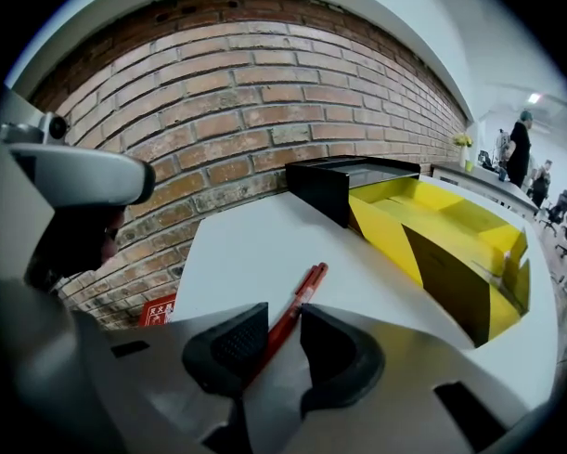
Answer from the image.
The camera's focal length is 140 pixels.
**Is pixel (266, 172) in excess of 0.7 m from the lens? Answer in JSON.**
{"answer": false}

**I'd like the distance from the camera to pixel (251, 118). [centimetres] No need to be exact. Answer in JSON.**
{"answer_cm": 30}

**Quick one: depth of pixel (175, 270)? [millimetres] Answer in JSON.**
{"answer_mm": 384}

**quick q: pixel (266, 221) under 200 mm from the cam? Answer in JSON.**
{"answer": false}

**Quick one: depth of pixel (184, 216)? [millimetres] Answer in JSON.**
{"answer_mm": 338}

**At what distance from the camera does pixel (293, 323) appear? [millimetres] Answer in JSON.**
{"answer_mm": 99}

